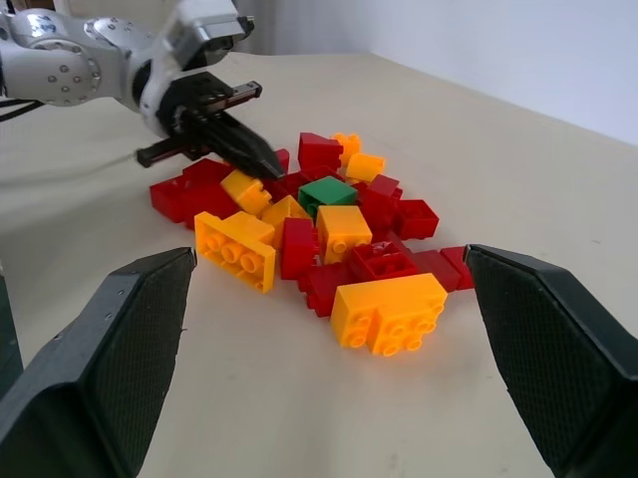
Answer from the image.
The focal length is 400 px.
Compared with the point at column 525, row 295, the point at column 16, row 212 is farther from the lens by 22 centimeters.
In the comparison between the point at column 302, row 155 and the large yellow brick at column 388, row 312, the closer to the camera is the large yellow brick at column 388, row 312.
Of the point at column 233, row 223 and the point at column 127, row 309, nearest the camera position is the point at column 127, row 309.
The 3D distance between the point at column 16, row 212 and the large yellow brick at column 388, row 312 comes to 28 centimeters.
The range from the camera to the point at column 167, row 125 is 30 centimeters.
